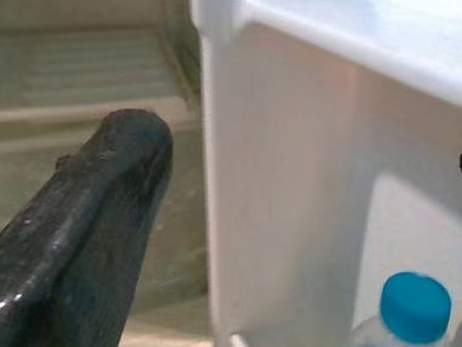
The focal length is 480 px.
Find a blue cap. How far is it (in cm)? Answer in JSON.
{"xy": [414, 306], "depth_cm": 20.0}
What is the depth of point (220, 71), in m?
0.227
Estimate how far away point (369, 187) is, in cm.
26.2
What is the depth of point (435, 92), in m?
0.151
